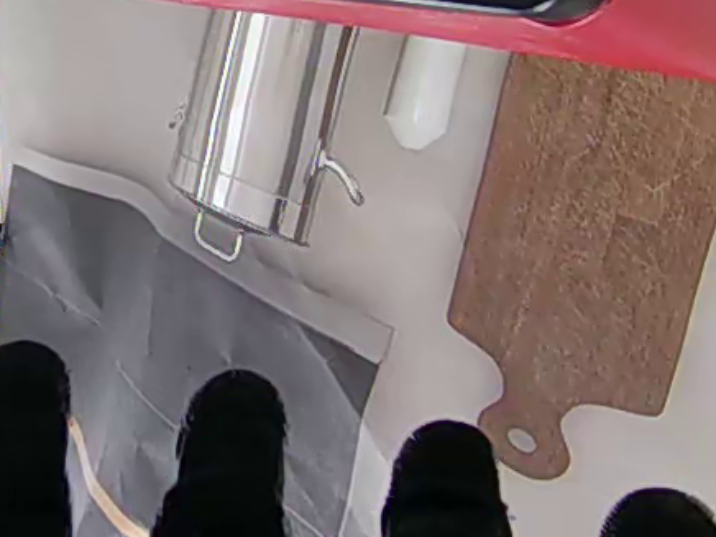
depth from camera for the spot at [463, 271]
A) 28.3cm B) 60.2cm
B
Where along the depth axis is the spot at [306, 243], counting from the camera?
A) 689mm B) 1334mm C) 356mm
A
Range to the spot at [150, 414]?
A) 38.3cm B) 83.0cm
B
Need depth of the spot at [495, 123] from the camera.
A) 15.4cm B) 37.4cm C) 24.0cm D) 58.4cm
D
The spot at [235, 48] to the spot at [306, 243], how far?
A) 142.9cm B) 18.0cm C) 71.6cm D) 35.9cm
B
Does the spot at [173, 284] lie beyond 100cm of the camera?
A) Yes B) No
B
